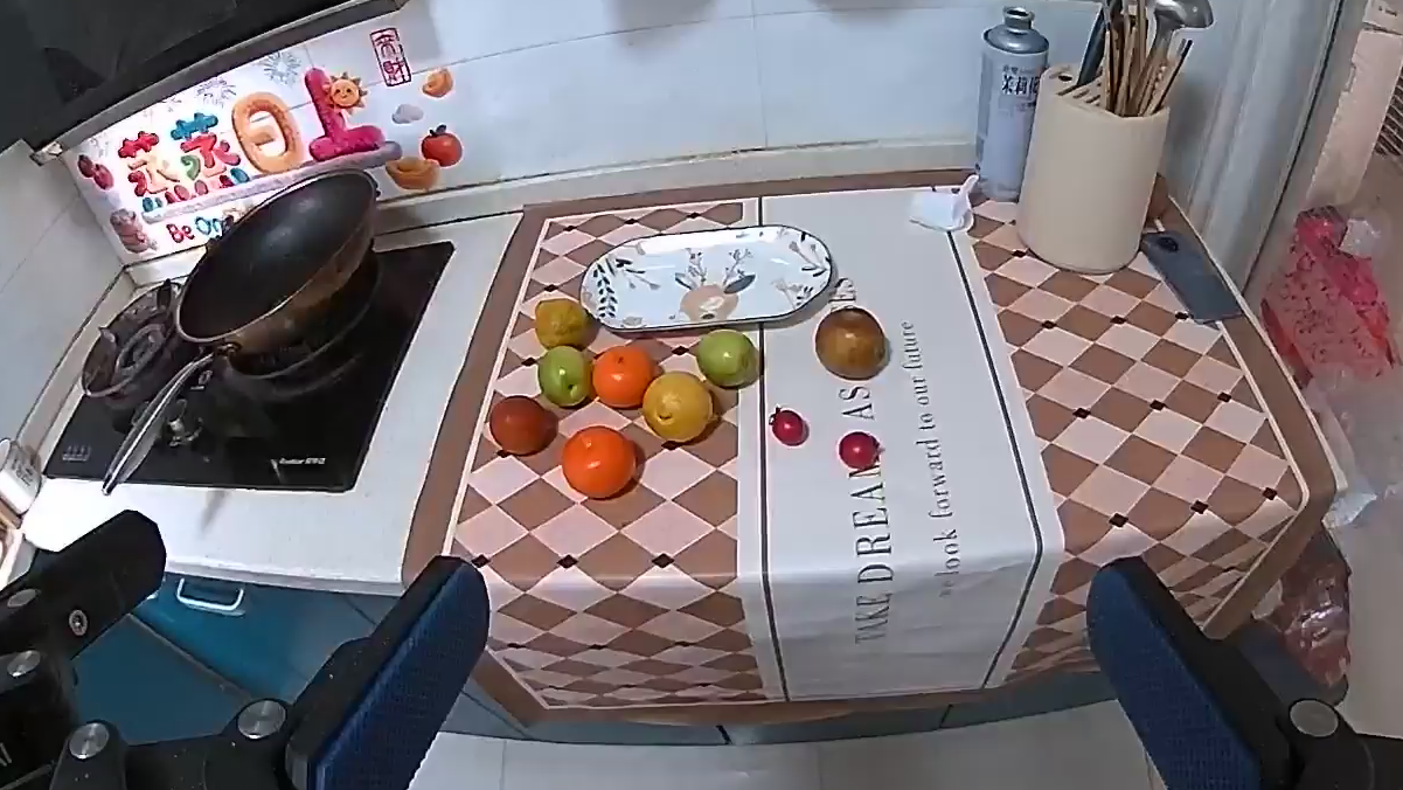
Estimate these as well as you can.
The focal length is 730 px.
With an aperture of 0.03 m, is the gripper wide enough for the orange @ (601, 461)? No
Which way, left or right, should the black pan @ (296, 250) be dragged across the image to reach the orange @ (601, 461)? right
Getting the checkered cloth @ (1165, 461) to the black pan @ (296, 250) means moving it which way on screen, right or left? left
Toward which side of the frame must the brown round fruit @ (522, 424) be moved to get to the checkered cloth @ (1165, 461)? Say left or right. right
